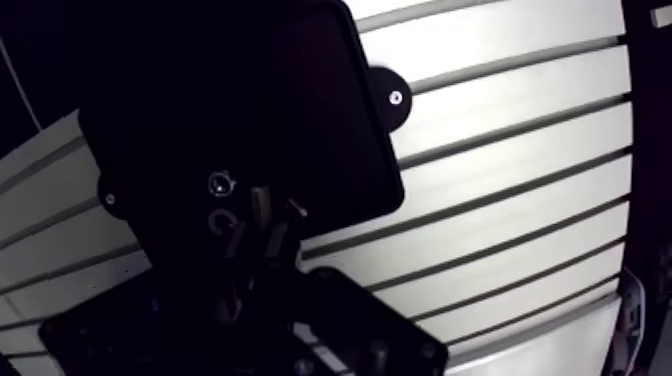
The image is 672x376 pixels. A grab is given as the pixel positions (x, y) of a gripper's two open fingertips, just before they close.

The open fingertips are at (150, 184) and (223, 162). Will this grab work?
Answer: No

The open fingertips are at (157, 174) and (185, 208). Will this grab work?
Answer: No

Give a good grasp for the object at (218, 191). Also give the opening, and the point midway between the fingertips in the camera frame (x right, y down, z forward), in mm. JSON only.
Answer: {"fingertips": [[197, 182], [250, 180]], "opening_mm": 39, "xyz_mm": [-75, -12, 259]}

